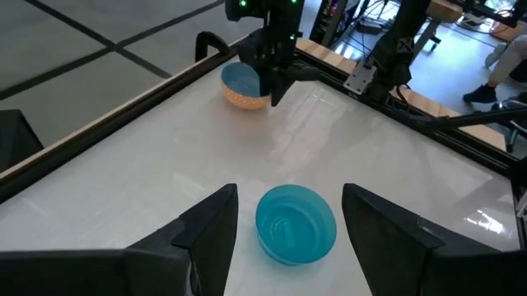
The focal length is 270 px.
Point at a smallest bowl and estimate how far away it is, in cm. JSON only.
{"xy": [240, 79], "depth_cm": 56.4}
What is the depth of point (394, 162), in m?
0.58
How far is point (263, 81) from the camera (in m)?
0.51
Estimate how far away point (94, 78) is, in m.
1.75
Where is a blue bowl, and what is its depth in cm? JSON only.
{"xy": [295, 219], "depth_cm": 42.7}
